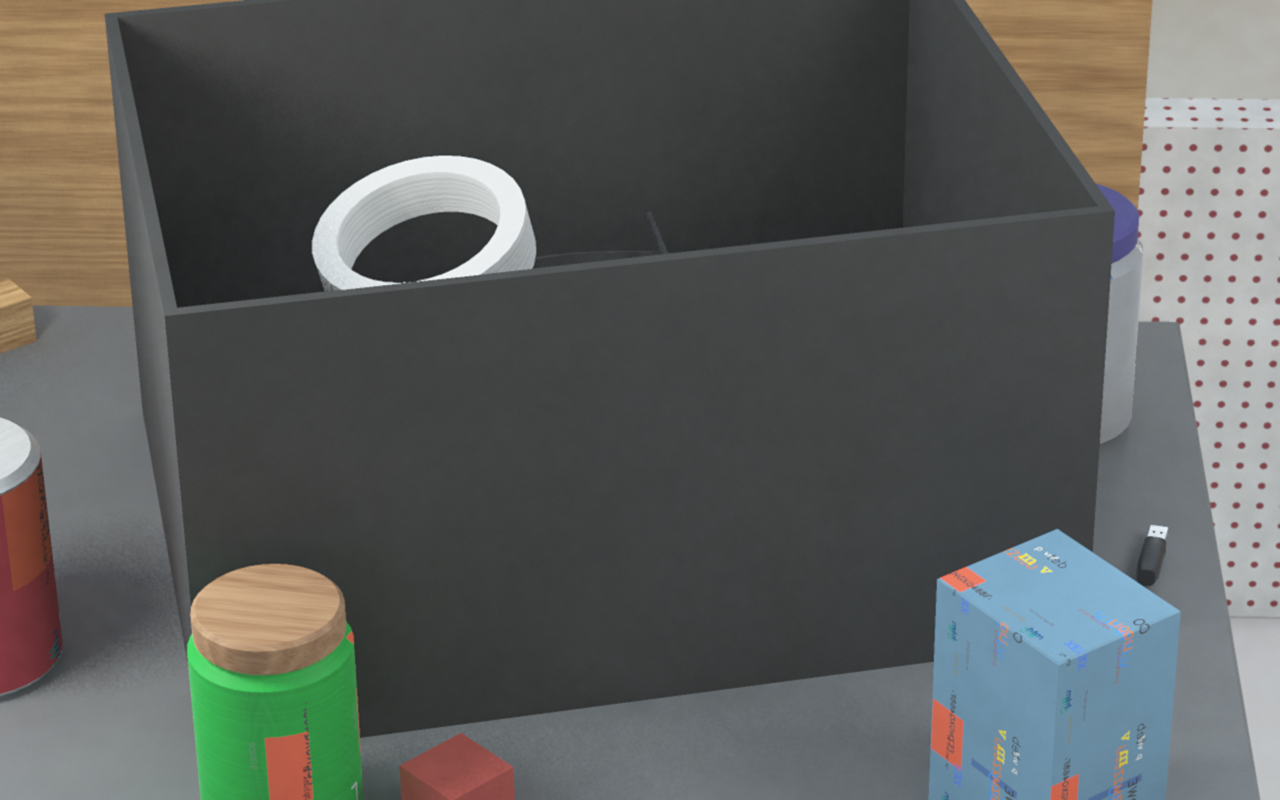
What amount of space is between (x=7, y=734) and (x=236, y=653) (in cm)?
17.9

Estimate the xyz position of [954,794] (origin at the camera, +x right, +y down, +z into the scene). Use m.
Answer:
(0.131, 0.164, 1.466)

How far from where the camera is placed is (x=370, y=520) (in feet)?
4.880

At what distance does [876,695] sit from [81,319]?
530 mm

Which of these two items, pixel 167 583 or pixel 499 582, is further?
pixel 167 583

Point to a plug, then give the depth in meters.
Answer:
(1152, 556), 1.640 meters

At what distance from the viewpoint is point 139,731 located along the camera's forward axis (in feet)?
5.080

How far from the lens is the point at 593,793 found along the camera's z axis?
1.506 meters

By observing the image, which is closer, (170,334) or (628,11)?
(170,334)

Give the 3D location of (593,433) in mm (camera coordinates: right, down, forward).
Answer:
(-20, 14, 1489)

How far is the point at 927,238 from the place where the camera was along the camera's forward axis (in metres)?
1.475

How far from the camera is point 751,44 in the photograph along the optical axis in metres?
1.745

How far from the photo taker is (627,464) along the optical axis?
150.0 cm

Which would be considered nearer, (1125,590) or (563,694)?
(1125,590)

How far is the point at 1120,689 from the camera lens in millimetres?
1404

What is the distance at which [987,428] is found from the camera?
5.020 ft

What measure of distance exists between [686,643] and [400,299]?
22.2 cm

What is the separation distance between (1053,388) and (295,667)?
0.353m
